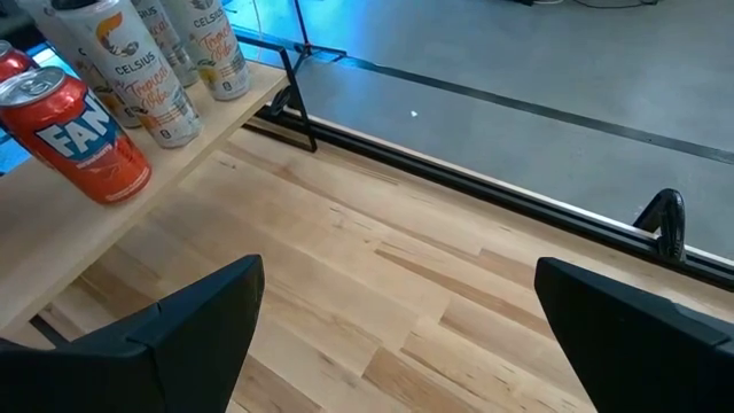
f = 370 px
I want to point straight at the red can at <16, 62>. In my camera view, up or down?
up
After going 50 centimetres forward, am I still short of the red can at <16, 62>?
no
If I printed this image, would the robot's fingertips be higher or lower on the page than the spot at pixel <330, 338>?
higher
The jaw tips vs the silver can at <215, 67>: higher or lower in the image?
lower
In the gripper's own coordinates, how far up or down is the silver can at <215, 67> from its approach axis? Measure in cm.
up 5.7
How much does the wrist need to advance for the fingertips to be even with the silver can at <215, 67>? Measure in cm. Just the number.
35.9
